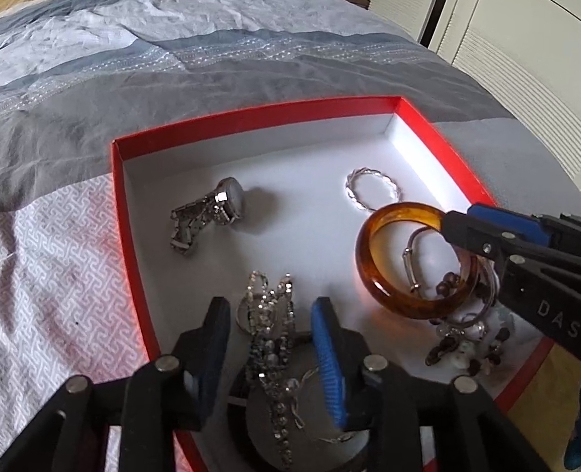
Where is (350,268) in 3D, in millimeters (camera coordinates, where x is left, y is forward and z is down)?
(-33, 166, 18)

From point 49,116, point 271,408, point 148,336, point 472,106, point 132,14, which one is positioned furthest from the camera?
point 132,14

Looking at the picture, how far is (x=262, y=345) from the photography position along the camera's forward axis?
12.5 centimetres

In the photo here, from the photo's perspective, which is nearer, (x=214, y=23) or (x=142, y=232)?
(x=142, y=232)

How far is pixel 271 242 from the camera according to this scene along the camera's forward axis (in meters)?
0.17

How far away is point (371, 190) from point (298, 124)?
2.55 inches

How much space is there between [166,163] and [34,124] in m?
0.17

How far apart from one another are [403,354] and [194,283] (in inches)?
4.43

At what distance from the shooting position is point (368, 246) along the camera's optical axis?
0.16 m

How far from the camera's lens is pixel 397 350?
0.14m

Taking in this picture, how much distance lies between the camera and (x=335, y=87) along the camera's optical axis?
27.5 cm

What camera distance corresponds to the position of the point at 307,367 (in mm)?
133

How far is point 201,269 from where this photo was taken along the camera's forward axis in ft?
0.49

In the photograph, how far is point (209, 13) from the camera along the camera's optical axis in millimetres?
396

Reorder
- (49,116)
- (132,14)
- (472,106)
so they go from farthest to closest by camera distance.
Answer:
(132,14) > (472,106) > (49,116)

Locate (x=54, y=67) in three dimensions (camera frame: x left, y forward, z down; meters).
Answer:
(0.294, 0.256, -0.211)

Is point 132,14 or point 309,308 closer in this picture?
point 309,308

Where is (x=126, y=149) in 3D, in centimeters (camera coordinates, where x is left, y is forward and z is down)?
(8.8, 14.3, -4.6)

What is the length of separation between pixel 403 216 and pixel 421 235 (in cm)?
1.8

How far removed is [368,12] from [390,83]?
428 mm

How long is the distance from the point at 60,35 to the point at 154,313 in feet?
1.71

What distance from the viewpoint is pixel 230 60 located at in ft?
0.94
